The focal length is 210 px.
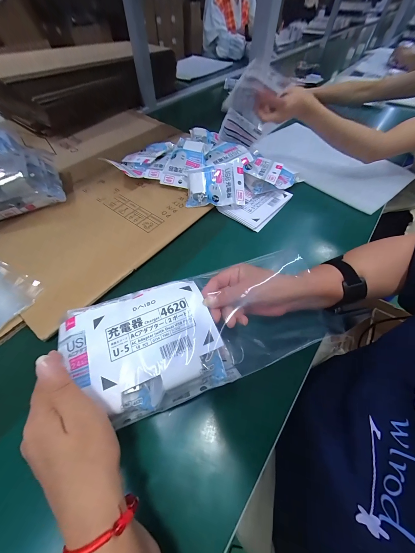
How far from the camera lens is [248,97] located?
44.1cm

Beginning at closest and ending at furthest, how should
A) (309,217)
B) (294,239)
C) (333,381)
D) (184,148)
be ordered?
(333,381)
(184,148)
(309,217)
(294,239)

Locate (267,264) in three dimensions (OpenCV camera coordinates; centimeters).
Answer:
(20.8, -4.1, 72.4)

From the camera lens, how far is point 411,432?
0.585 ft

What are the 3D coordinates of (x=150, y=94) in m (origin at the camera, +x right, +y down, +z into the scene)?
(-0.223, -0.708, 0.810)

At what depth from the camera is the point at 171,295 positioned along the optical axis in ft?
0.906

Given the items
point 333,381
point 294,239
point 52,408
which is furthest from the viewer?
point 294,239

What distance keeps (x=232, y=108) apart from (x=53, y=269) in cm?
52.0

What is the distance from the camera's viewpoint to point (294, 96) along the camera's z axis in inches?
17.04

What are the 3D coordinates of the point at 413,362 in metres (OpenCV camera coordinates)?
(0.204, 0.086, 0.207)

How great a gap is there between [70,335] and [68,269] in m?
0.255

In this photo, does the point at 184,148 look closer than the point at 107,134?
Yes

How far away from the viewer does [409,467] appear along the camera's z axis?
161 mm

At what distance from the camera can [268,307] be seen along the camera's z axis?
0.918 feet

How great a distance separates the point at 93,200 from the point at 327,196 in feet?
1.838

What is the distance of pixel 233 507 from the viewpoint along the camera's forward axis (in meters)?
0.223

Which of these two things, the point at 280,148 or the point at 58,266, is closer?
the point at 58,266

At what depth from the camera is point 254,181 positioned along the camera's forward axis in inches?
19.07

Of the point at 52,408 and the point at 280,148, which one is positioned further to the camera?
the point at 280,148

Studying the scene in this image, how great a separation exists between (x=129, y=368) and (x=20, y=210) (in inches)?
17.35

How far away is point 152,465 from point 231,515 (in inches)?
3.80

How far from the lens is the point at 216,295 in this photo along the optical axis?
268 millimetres

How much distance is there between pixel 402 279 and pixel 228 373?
0.275 metres
